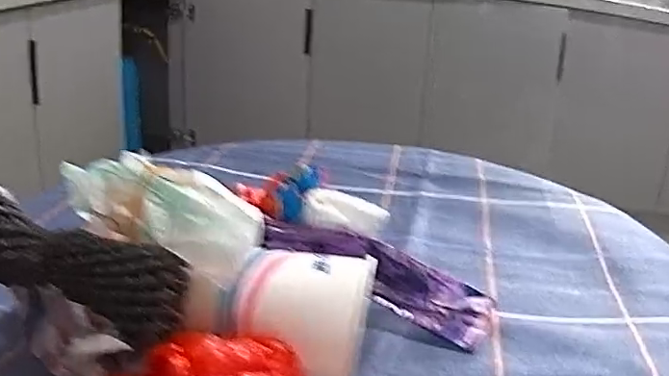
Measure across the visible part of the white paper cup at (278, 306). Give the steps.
Actual size ≈ 6.4 cm
Endpoints: (229, 297), (364, 324)
Apparent size = √((364 − 229)² + (324 − 297)²) = 138 px
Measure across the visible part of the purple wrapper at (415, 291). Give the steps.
Actual size ≈ 14.1 cm
Endpoints: (282, 222), (490, 330)
Apparent size = √((490 − 282)² + (330 − 222)²) = 234 px
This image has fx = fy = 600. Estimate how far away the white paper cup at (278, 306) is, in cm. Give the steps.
Depth = focal length × actual size / apparent size = 600 × 6.4 / 138 = 27.8 cm
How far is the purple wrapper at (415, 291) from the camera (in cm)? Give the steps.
Depth = focal length × actual size / apparent size = 600 × 14.1 / 234 = 36.2 cm
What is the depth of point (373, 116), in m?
1.960
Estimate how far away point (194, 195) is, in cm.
24.9
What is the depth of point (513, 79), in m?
1.856
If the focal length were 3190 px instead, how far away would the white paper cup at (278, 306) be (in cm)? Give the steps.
Depth = focal length × actual size / apparent size = 3190 × 6.4 / 138 = 147.9 cm
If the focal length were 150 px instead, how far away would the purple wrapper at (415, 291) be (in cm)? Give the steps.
Depth = focal length × actual size / apparent size = 150 × 14.1 / 234 = 9.0 cm
